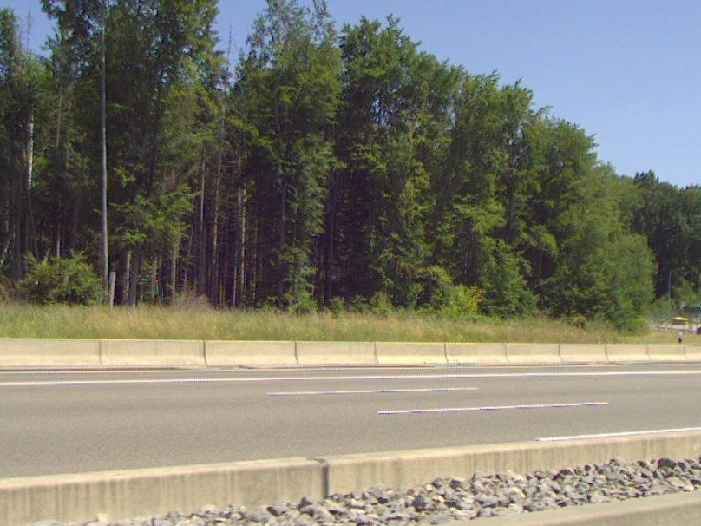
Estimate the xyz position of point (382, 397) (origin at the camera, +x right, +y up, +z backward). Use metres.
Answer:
(0.57, -2.41, -15.90)

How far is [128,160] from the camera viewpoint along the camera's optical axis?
211ft

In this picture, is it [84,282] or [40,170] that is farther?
[40,170]

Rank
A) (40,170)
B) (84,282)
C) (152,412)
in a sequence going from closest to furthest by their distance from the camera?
(152,412)
(84,282)
(40,170)

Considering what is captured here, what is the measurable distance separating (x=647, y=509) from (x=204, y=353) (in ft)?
78.6

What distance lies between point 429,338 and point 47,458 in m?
25.4

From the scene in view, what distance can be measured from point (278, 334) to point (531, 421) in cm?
2079

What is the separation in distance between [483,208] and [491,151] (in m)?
6.34

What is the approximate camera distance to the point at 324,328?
115 ft

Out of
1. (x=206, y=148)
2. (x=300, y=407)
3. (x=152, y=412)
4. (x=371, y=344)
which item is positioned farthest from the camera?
(x=206, y=148)

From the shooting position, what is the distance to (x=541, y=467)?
15.3ft

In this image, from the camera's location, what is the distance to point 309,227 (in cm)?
6587

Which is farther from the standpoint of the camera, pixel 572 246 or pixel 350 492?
pixel 572 246

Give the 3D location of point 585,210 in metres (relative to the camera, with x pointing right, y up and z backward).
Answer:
(19.67, 4.15, -76.04)

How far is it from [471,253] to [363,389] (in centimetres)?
6412

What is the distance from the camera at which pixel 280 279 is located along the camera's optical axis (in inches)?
2539

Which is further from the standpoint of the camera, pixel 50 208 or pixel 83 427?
pixel 50 208

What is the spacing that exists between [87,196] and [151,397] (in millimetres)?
47923

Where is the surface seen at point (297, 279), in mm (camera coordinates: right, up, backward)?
(-4209, -1262, -65822)

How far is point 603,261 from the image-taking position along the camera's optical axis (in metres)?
77.2

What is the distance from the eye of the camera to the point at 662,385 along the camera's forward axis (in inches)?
855

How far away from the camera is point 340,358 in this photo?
2911cm

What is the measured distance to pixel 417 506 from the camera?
3.59 metres
